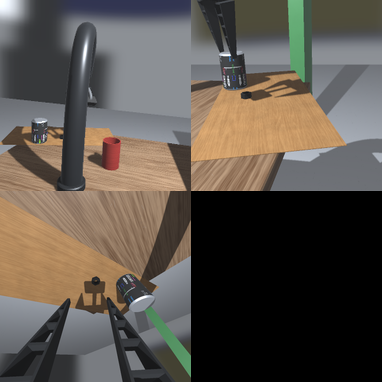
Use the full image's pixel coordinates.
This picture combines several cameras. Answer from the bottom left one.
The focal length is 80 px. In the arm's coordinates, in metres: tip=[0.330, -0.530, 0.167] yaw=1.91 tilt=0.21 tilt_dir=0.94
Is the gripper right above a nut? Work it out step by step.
Nut: pixel (96, 282)
Going straight down, the gripper lands at: (84, 267)
Gap right in the picture ≈ 0.035 m
Gap up in the picture ≈ -0.058 m
Picture right, in the arm's axes = (cos(yaw), sin(yaw)) = (cos(1.91), sin(1.91)) = (-0.333, 0.943)
Picture up, in the arm's axes = (-sin(yaw), cos(yaw)) = (-0.943, -0.333)
Move = gap right · picture right + gap up · picture up = 0.035 · (-0.333, 0.943) + (-0.058) · (-0.943, -0.333) = (0.043, 0.052) m
Goal = tip + move = (0.330, -0.530) + (0.043, 0.052) = (0.373, -0.478) m
Distance to move = √(0.043² + 0.052²) = 0.067 m
Lined up (within 0.02 m)? 0.067 ≥ 0.02, so no
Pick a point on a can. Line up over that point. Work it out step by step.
Can: pixel (134, 293)
Going straight down, the gripper lands at: (84, 267)
Gap right in the picture ≈ 0.125 m
Gap up in the picture ≈ -0.041 m
Picture right, in the arm's axes = (cos(yaw), sin(yaw)) = (cos(1.91), sin(1.91)) = (-0.333, 0.943)
Picture up, in the arm's axes = (-sin(yaw), cos(yaw)) = (-0.943, -0.333)
Move = gap right · picture right + gap up · picture up = 0.125 · (-0.333, 0.943) + (-0.041) · (-0.943, -0.333) = (-0.003, 0.132) m
Goal = tip + move = (0.330, -0.530) + (-0.003, 0.132) = (0.327, -0.398) m
Distance to move = √((-0.003)² + 0.132²) = 0.132 m
Already lined up (within 0.02 m)? 0.132 ≥ 0.02, so no
